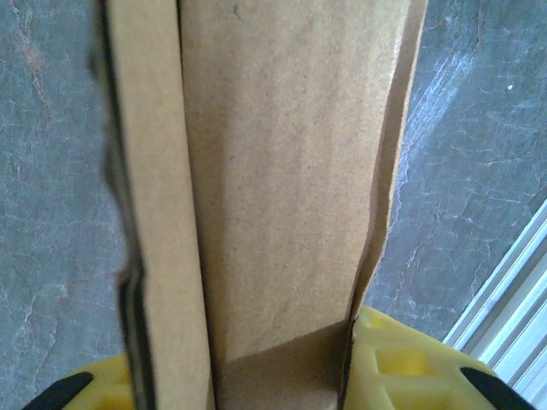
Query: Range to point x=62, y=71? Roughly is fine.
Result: 8 in
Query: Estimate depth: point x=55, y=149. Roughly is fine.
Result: 9 in
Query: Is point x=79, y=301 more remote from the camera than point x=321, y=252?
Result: Yes
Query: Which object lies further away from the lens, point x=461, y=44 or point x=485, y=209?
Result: Point x=485, y=209
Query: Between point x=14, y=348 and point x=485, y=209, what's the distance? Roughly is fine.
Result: 15 in
